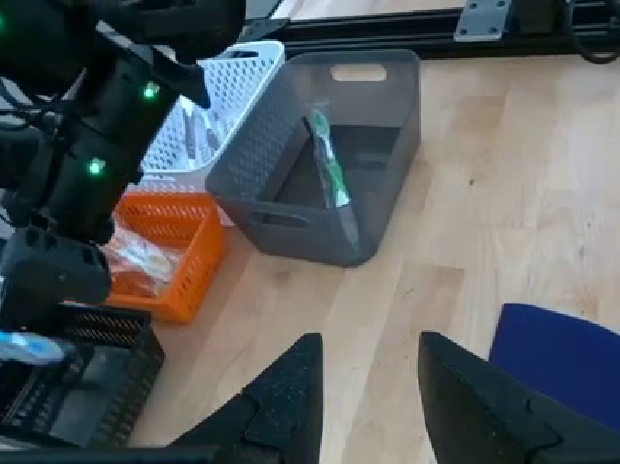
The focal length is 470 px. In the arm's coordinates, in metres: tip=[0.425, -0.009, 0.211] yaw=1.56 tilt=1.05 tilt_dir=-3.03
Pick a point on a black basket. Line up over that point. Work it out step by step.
Black basket: pixel (66, 405)
Going straight down, the gripper lands: below the image
Error right in the image ≈ -0.277 m
Error up in the image ≈ 0.103 m
Image right, in the arm's axes = (cos(yaw), sin(yaw)) = (cos(1.56), sin(1.56)) = (0.011, 1.000)
Image up, in the arm's axes = (-sin(yaw), cos(yaw)) = (-1.000, 0.011)
Move = error right × image right + error up × image up = -0.277 × (0.011, 1.000) + 0.103 × (-1.000, 0.011) = (-0.106, -0.276) m
New position = tip + move = (0.425, -0.009) + (-0.106, -0.276) = (0.319, -0.285) m
Length of the move = √((-0.106)² + (-0.276)²) = 0.296 m
Lined up to begin with (within 0.02 m)? 0.296 ≥ 0.02, so no
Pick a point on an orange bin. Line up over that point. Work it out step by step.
Orange bin: pixel (172, 218)
Going straight down, the gripper lands: below the image
Error right in the image ≈ -0.197 m
Error up in the image ≈ 0.264 m
Image right, in the arm's axes = (cos(yaw), sin(yaw)) = (cos(1.56), sin(1.56)) = (0.011, 1.000)
Image up, in the arm's axes = (-sin(yaw), cos(yaw)) = (-1.000, 0.011)
Move = error right × image right + error up × image up = -0.197 × (0.011, 1.000) + 0.264 × (-1.000, 0.011) = (-0.266, -0.194) m
New position = tip + move = (0.425, -0.009) + (-0.266, -0.194) = (0.159, -0.203) m
Length of the move = √((-0.266)² + (-0.194)²) = 0.329 m
Lined up to begin with (within 0.02 m)? 0.329 ≥ 0.02, so no
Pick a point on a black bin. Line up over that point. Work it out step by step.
Black bin: pixel (264, 181)
Going straight down, the gripper lands: below the image
Error right in the image ≈ -0.110 m
Error up in the image ≈ 0.299 m
Image right, in the arm's axes = (cos(yaw), sin(yaw)) = (cos(1.56), sin(1.56)) = (0.011, 1.000)
Image up, in the arm's axes = (-sin(yaw), cos(yaw)) = (-1.000, 0.011)
Move = error right × image right + error up × image up = -0.110 × (0.011, 1.000) + 0.299 × (-1.000, 0.011) = (-0.300, -0.107) m
New position = tip + move = (0.425, -0.009) + (-0.300, -0.107) = (0.125, -0.116) m
Length of the move = √((-0.300)² + (-0.107)²) = 0.319 m
Lined up to begin with (within 0.02 m)? 0.319 ≥ 0.02, so no
